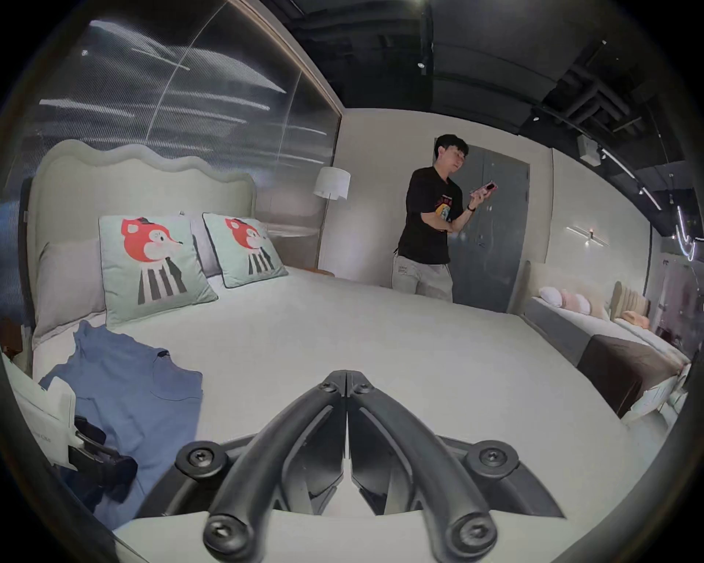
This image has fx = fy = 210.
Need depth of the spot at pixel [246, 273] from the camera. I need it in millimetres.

Somewhere near 879 mm.

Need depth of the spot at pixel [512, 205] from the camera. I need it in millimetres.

Somewhere near 2127 mm.

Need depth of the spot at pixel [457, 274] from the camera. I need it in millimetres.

Somewhere near 2530 mm.

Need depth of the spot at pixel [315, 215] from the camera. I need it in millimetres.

Somewhere near 2554 mm.

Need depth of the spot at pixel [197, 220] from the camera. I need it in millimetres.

Somewhere near 843 mm.

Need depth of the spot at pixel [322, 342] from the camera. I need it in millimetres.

Somewhere near 533 mm.

